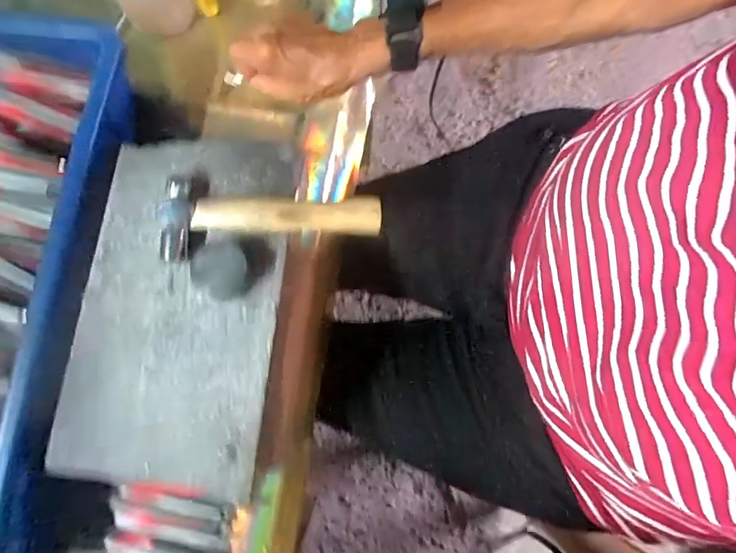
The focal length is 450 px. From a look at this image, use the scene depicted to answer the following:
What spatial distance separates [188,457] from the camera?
284mm

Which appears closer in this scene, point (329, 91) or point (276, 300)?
point (276, 300)

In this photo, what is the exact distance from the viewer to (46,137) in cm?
33.9

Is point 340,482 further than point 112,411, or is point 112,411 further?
point 340,482

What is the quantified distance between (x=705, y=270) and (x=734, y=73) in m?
0.083

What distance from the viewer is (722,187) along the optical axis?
0.191 meters

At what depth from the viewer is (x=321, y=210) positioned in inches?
12.39

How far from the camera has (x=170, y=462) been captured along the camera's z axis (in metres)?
0.282

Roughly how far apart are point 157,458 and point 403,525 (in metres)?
0.686

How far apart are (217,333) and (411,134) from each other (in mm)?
805

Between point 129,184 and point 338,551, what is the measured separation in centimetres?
74.5

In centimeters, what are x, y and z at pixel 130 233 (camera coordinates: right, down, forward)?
(-16.7, -3.0, 31.7)

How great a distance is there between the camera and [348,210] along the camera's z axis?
314 millimetres

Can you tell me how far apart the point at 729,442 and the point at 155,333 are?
1.055 feet

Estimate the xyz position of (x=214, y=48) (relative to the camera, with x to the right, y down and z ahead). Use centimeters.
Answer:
(-14.2, -21.1, 41.8)

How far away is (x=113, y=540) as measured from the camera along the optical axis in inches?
12.51

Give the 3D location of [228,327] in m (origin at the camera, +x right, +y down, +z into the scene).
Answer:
(-0.096, 0.035, 0.310)

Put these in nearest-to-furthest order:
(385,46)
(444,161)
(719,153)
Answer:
(719,153) < (385,46) < (444,161)

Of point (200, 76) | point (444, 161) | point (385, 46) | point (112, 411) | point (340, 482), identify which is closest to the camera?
point (112, 411)

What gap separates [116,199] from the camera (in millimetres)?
326

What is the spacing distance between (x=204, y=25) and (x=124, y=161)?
0.174 m

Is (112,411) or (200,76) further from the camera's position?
(200,76)

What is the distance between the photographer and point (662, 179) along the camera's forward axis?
0.717 ft
